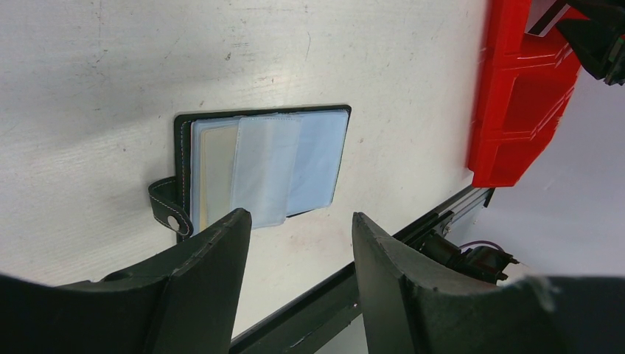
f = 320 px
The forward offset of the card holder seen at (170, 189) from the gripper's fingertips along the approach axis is 0.047 meters.
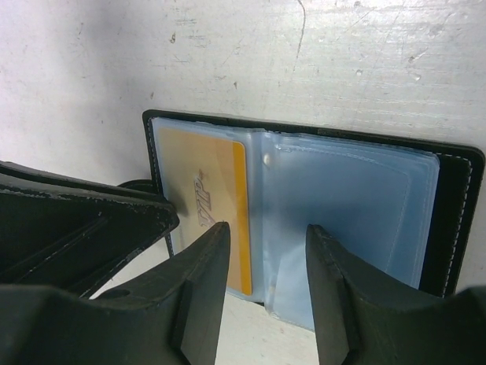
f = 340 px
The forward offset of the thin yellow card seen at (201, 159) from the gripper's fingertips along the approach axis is 0.035 meters.
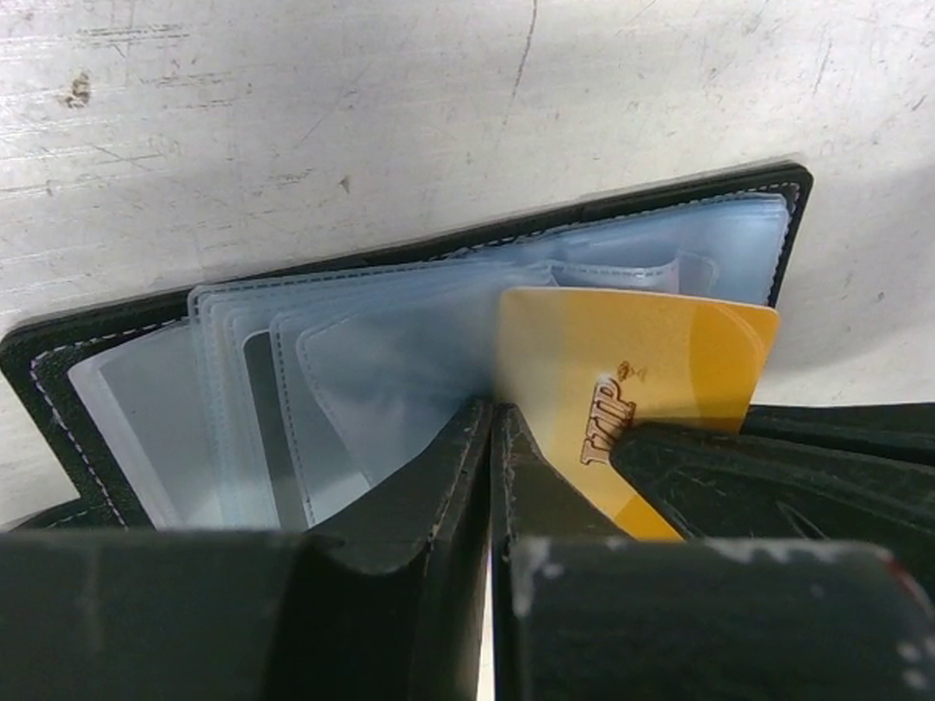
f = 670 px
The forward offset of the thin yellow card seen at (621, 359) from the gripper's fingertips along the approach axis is 0.005 meters.
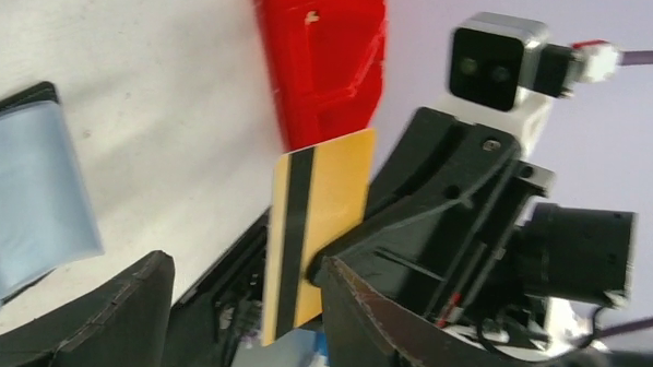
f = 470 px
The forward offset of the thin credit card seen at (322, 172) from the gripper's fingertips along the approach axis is 0.037 meters.
